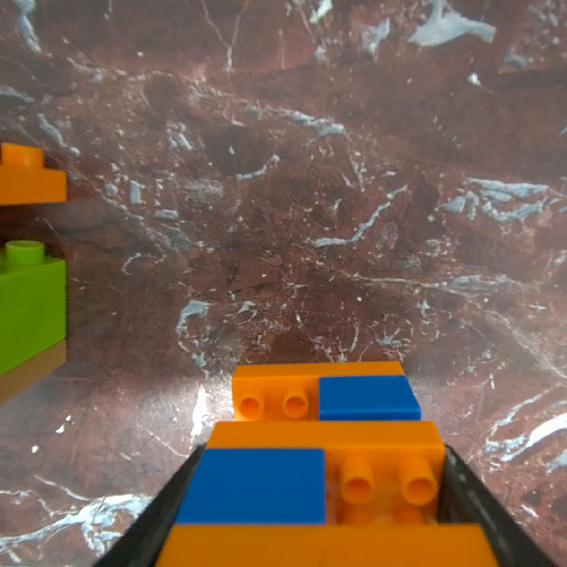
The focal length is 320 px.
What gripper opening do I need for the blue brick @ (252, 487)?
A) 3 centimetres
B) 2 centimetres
B
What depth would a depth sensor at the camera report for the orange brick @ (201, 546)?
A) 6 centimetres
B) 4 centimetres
A
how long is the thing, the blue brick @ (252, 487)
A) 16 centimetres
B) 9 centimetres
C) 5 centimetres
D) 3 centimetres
D
